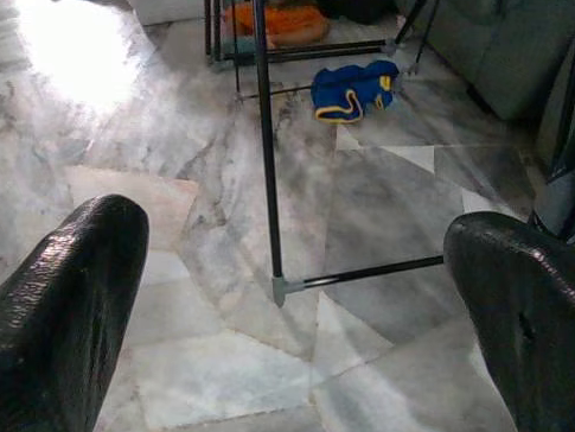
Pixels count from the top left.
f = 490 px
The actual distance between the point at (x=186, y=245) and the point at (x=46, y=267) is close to 0.93 m.
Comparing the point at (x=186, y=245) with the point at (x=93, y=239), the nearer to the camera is the point at (x=93, y=239).
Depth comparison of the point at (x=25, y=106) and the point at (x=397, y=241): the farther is the point at (x=25, y=106).
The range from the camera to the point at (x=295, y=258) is 0.97 m.
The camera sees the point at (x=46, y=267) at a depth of 0.07 m.
